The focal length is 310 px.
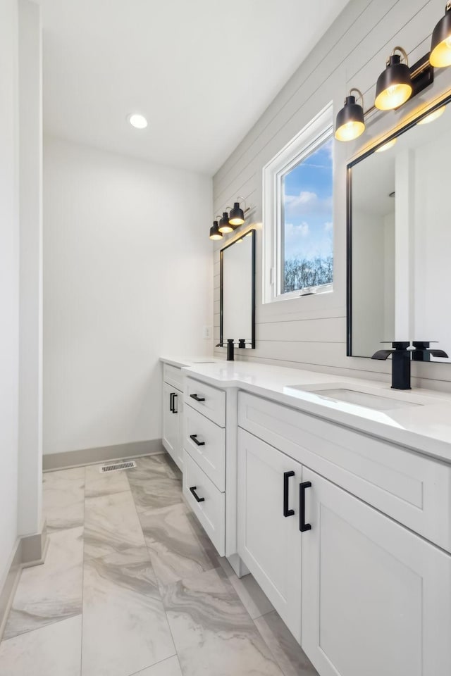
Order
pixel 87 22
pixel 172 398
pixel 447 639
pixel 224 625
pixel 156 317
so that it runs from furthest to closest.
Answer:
pixel 156 317 > pixel 172 398 > pixel 87 22 > pixel 224 625 > pixel 447 639

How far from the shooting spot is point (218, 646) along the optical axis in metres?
1.05

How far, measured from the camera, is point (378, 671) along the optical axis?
67 cm

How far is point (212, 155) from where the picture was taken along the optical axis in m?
2.70

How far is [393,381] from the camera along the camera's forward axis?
1.11 metres

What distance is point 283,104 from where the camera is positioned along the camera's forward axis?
1932mm

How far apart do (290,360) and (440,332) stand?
0.89 metres

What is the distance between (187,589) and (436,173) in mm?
1833

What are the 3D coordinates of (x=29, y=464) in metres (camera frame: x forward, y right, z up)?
(1.44, -0.90, -0.58)

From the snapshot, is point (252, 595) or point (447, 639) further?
point (252, 595)

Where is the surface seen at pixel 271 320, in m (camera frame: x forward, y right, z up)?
(2.08, 0.31, 0.12)

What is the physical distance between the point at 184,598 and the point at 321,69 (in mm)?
2542

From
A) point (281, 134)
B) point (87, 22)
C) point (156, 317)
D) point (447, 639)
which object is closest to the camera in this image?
point (447, 639)

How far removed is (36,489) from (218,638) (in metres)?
1.00

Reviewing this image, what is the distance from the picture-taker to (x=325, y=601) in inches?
32.0

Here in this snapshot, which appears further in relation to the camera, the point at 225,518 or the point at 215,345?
the point at 215,345

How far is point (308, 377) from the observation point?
141 centimetres

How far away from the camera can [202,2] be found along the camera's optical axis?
1.47m

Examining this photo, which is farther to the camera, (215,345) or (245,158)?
(215,345)

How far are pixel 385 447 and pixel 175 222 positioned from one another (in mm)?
2702

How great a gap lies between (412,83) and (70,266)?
2.38 m

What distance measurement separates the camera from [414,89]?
1.11m

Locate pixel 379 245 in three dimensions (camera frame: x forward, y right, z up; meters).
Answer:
(1.29, 0.63, 0.38)
